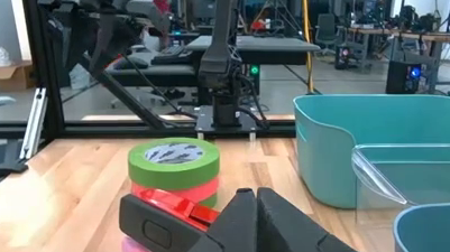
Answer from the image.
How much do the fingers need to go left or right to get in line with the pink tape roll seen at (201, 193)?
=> left: 1.6 inches
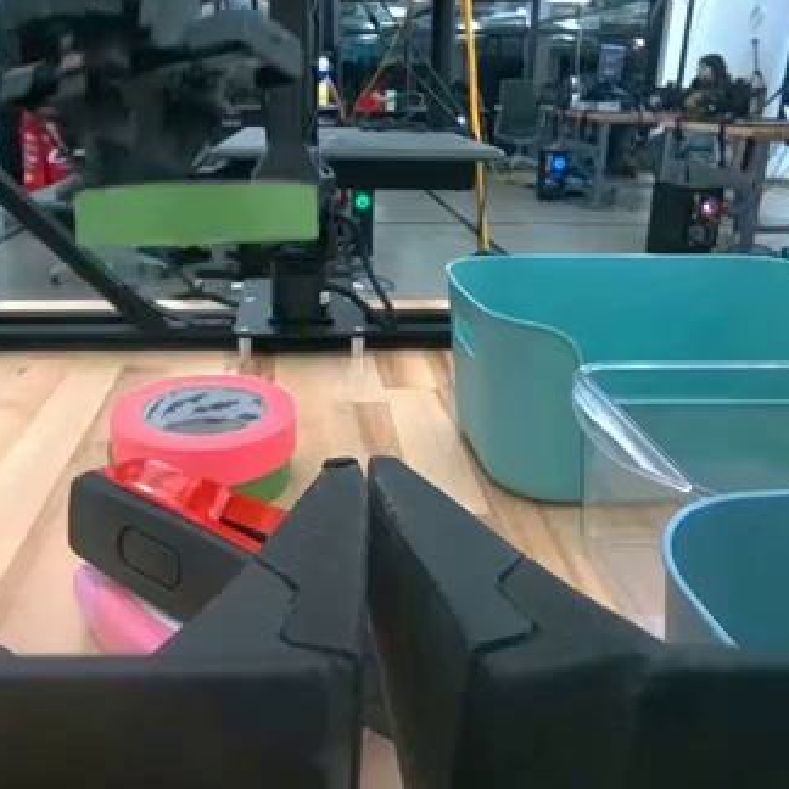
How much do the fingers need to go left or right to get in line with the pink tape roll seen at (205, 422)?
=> left: 2.6 inches
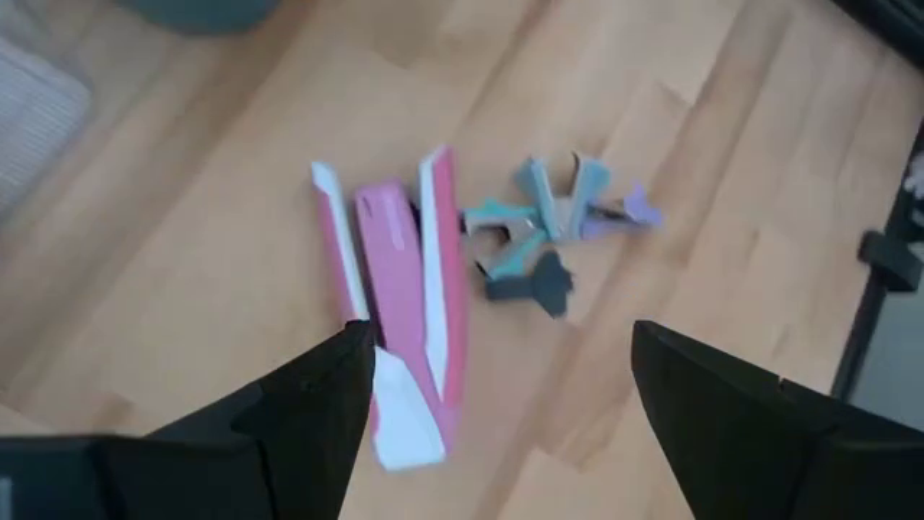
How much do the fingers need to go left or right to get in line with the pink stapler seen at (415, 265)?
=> left: 1.5 inches
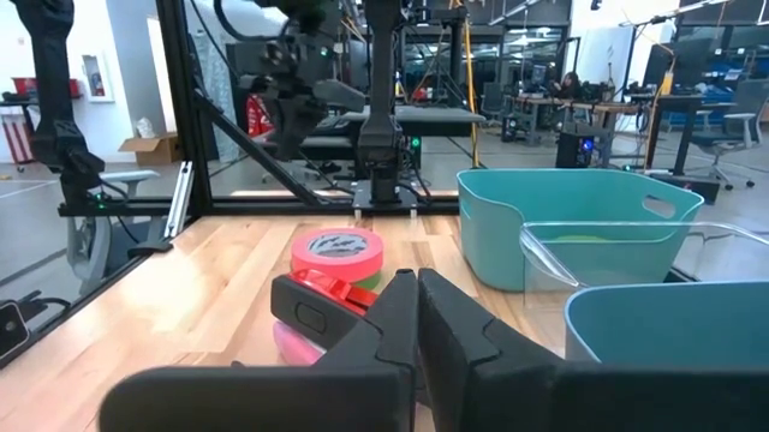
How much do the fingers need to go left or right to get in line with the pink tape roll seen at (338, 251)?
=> left: 2.6 inches
